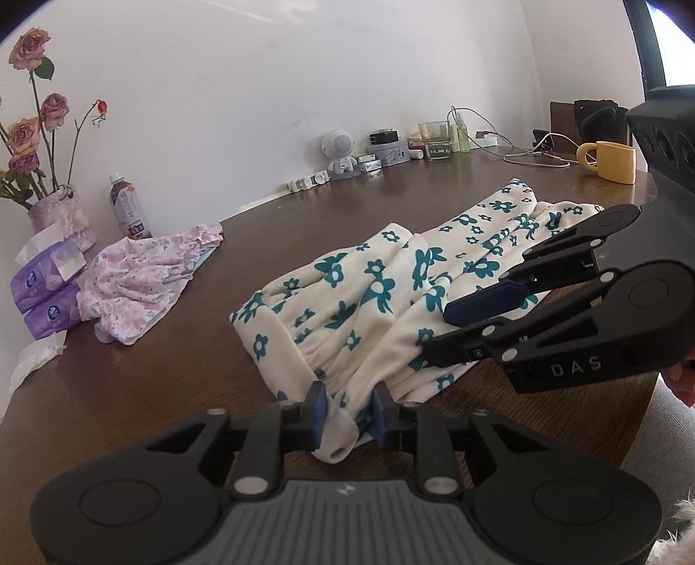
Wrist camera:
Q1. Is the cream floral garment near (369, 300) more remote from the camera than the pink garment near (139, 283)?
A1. no

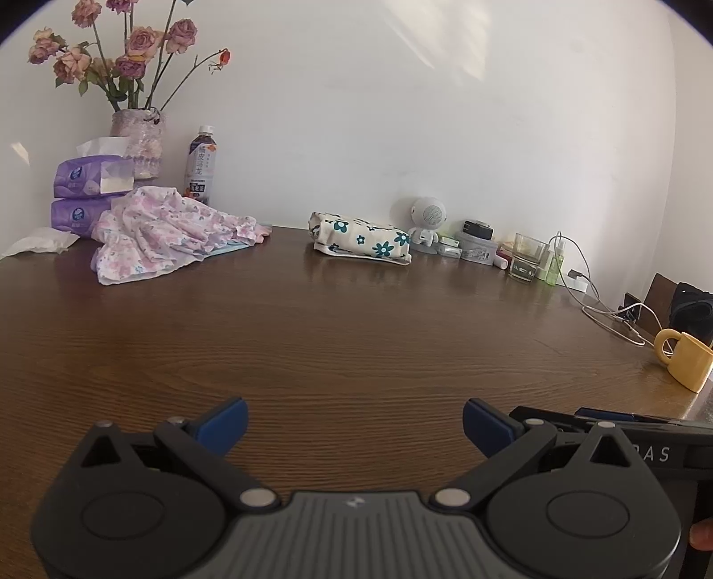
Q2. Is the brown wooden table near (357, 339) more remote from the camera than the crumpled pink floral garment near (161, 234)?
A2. no

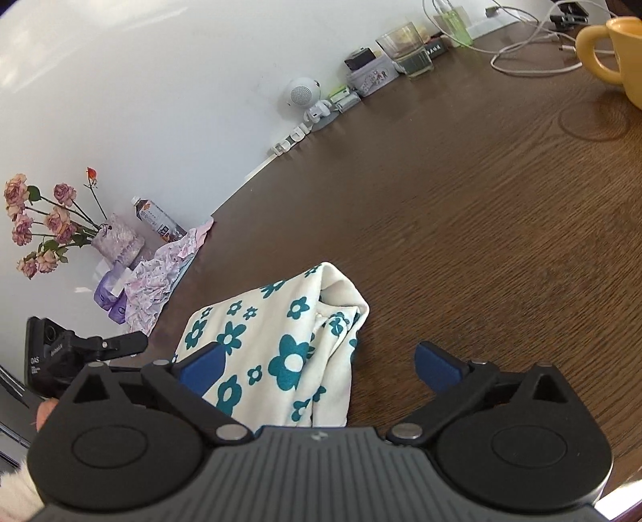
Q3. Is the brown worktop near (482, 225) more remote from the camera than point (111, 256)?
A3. no

